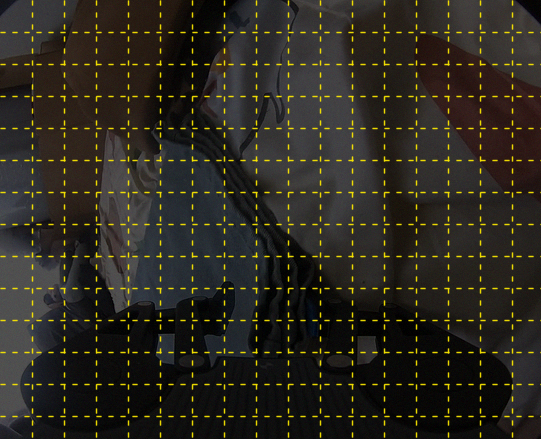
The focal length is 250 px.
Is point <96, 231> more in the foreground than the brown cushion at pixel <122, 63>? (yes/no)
no

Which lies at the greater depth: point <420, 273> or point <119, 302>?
point <119, 302>

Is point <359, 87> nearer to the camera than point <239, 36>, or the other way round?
point <359, 87>

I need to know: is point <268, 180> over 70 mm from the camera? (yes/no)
yes

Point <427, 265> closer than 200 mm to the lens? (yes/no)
yes

